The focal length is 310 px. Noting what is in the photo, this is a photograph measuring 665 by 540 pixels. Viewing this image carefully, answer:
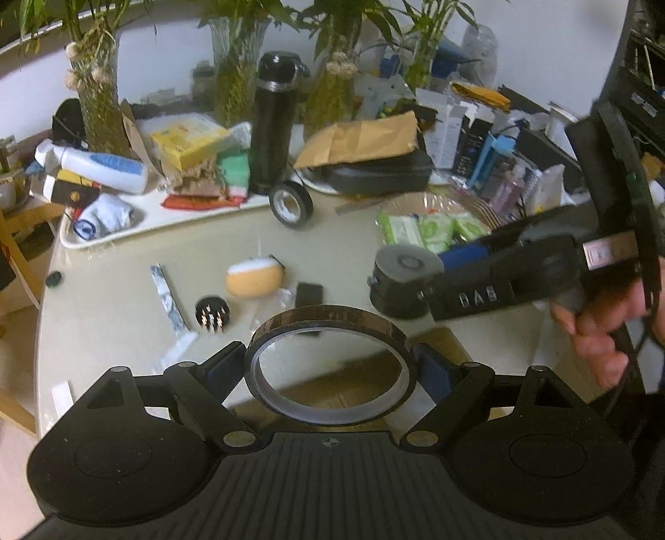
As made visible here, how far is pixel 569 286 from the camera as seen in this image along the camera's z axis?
0.115 meters

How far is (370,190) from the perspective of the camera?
1.682 ft

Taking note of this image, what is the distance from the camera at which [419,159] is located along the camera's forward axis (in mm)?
522

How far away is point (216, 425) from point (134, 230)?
425 mm

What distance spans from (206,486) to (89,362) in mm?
339

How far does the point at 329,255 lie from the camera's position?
0.446m

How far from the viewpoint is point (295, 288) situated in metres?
0.395

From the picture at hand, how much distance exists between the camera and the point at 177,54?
27.53 inches

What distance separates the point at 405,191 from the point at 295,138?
29.4 centimetres

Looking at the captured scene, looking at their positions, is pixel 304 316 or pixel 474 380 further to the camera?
pixel 304 316

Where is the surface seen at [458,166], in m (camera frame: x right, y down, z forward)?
(0.304, -0.263, 0.657)

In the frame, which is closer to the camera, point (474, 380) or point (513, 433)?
point (513, 433)

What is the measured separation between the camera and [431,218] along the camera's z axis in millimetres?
487

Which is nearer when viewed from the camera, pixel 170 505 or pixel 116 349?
pixel 170 505

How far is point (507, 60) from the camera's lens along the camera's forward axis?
0.975m

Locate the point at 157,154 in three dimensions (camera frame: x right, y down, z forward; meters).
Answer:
(-0.271, -0.192, 0.404)

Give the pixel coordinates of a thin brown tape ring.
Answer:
(290,405)

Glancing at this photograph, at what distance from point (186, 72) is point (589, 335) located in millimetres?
1098
